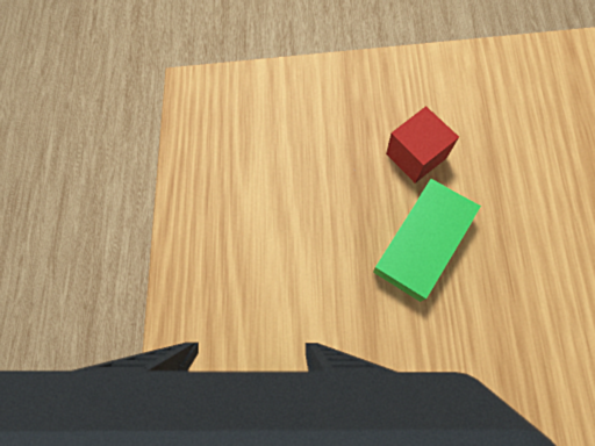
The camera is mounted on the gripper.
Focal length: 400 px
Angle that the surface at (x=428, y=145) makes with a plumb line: 90°
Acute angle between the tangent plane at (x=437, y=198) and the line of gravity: 90°
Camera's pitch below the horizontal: 72°
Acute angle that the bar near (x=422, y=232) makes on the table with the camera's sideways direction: 56°
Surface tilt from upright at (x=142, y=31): 90°
